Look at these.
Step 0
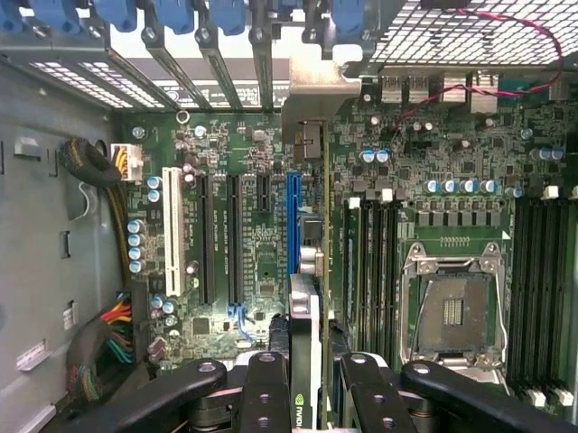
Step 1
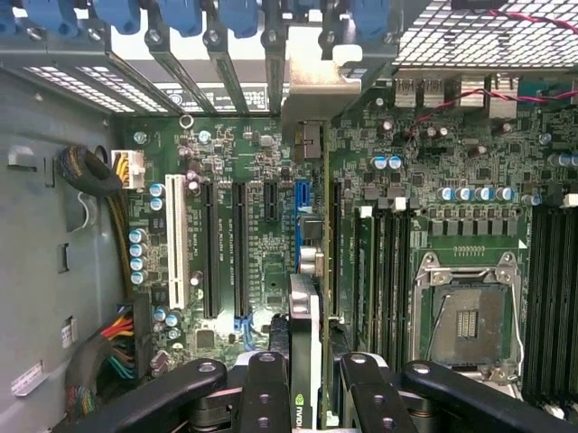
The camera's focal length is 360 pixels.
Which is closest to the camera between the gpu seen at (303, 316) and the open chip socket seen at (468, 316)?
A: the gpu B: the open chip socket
A
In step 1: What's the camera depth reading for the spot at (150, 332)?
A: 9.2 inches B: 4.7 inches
A
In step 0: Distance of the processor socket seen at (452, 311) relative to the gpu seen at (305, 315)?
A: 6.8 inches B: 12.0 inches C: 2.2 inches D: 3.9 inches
A
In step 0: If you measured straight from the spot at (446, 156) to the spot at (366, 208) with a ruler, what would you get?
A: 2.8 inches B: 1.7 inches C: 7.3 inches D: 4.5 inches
A
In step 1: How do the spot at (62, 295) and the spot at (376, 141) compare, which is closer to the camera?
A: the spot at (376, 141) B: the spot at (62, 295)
B
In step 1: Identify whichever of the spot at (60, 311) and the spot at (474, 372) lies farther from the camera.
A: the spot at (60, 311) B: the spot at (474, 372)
B
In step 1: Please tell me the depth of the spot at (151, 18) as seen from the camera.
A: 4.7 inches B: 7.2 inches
A
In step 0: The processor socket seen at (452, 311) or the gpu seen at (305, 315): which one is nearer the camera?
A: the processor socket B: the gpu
B
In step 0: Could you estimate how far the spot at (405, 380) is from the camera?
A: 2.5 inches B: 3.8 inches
B
